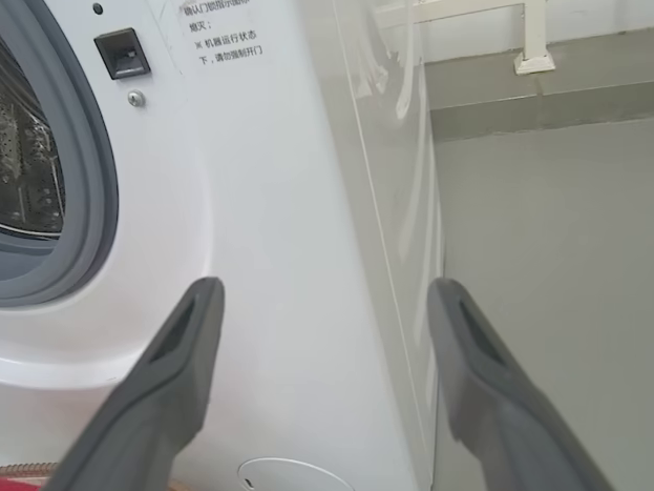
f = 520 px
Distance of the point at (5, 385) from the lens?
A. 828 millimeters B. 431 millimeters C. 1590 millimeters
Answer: B. 431 millimeters
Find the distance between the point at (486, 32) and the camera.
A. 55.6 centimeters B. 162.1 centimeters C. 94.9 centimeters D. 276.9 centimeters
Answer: C. 94.9 centimeters
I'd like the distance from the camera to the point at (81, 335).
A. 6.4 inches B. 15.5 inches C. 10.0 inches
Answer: B. 15.5 inches
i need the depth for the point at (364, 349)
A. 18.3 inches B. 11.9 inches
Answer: B. 11.9 inches
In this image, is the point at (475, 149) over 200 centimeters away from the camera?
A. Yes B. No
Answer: B. No
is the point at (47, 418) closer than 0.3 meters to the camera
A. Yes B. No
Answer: B. No
